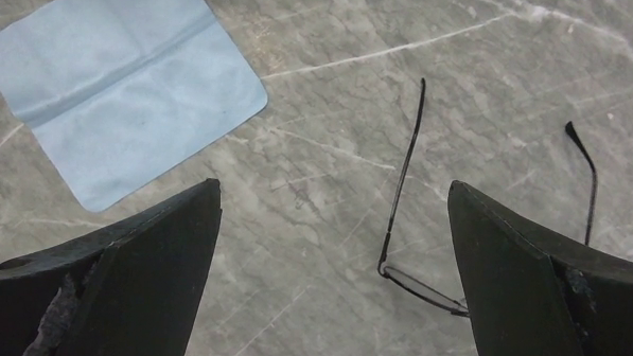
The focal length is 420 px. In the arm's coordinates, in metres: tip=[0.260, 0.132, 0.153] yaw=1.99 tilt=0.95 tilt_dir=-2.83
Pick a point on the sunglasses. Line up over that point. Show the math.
Sunglasses: at (407, 158)
Going straight down, the gripper lands at: (310, 181)
Gap right in the image ~ 0.067 m
Gap up in the image ~ 0.016 m
Image right, in the arm's axes = (cos(yaw), sin(yaw)) = (cos(1.99), sin(1.99)) = (-0.407, 0.913)
Image up, in the arm's axes = (-sin(yaw), cos(yaw)) = (-0.913, -0.407)
Move = gap right * image right + gap up * image up = 0.067 * (-0.407, 0.913) + 0.016 * (-0.913, -0.407) = (-0.042, 0.055) m
Goal = tip + move = (0.260, 0.132) + (-0.042, 0.055) = (0.218, 0.187) m
Distance to move = sqrt((-0.042)**2 + 0.055**2) = 0.069 m
Lined up already (within 0.02 m)? 0.069 >= 0.02, so no
